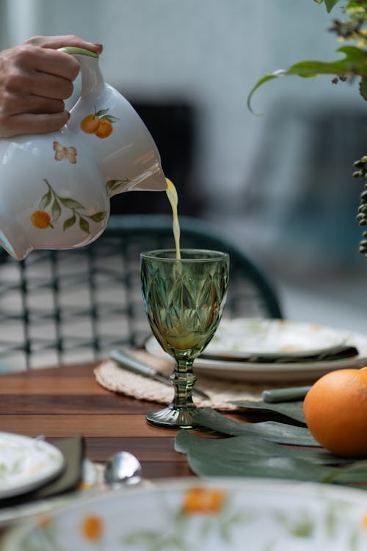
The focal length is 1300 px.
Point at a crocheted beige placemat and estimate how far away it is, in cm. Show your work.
Position in the image: (166, 393)
Opposite edges: (94, 372), (283, 386)
Size in pixels = √((283 - 94)² + (386 - 372)²) = 190 px
Physical size ≈ 20.4 cm
Depth = focal length · physical size / size in pixels = 1300 · 20.4 / 190 = 139.6 cm
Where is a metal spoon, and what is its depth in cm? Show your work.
Position in the image: (122, 470)
Opposite edges: (105, 481), (139, 461)
Size in pixels = √((139 - 105)² + (481 - 461)²) = 39 px
Physical size ≈ 3.2 cm
Depth = focal length · physical size / size in pixels = 1300 · 3.2 / 39 = 106.7 cm
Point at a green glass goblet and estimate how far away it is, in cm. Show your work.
Position in the image: (183, 317)
Opposite edges: (177, 427), (187, 249)
Size in pixels = √((187 - 177)² + (427 - 249)²) = 178 px
Physical size ≈ 16.9 cm
Depth = focal length · physical size / size in pixels = 1300 · 16.9 / 178 = 123.4 cm
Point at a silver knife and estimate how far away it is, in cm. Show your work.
Position in the image: (145, 369)
Opposite edges: (109, 353), (209, 399)
Size in pixels = √((209 - 109)² + (399 - 353)²) = 110 px
Physical size ≈ 12.3 cm
Depth = focal length · physical size / size in pixels = 1300 · 12.3 / 110 = 145.4 cm
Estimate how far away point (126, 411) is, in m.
1.297
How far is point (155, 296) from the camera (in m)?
1.234
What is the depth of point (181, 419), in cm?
123.4
